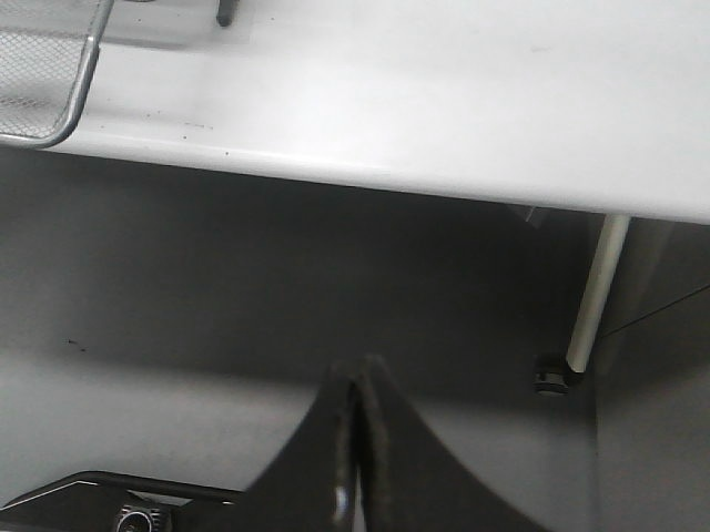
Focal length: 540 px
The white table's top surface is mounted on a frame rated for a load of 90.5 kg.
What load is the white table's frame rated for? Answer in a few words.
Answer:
90.5 kg
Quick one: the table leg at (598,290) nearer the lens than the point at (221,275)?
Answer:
Yes
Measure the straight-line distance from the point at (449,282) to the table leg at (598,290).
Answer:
324 mm
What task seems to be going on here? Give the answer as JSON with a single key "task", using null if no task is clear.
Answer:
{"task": null}
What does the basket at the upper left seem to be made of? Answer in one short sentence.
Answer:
It seems to be made of metal wire.
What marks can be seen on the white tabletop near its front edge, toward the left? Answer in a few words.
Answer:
Small dark specks and scuffs
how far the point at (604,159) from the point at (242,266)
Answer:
Around 827 mm, point to point.
